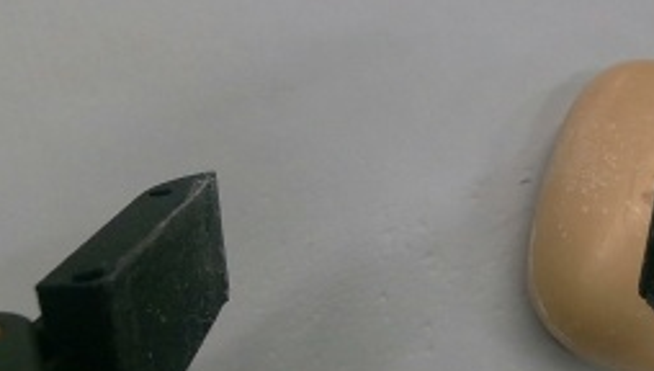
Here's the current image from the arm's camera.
What is the distance between the camera and point (359,68)? Tell me briefly.
About 6.7 inches.
Who is nearer to the camera, point (253,264) or point (557,34)? Tell me briefly.
Point (253,264), I think.
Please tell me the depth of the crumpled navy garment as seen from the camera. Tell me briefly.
I can't see the crumpled navy garment here.
soap visible? Reply YES or NO.
YES.
